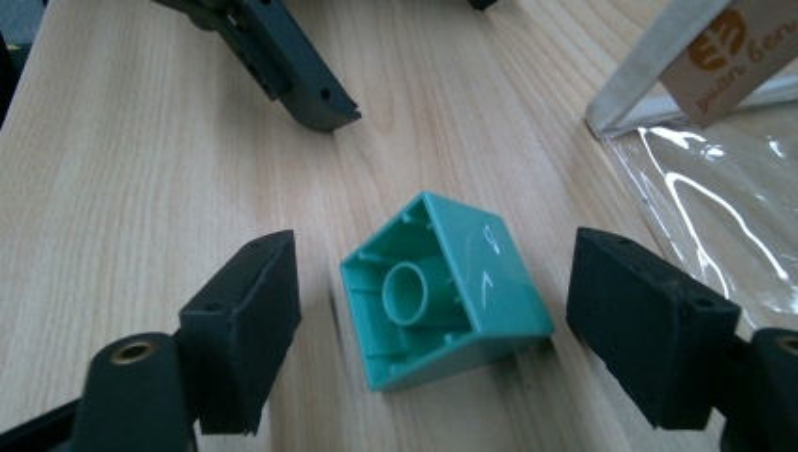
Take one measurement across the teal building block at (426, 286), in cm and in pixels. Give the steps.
Actual size ≈ 4.2 cm
Edge pixels: (350, 310), (519, 258)
Apparent size = √((519 - 350)² + (310 - 258)²) = 177 px
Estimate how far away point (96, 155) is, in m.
0.131
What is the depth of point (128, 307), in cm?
10.6
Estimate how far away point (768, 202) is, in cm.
11.8
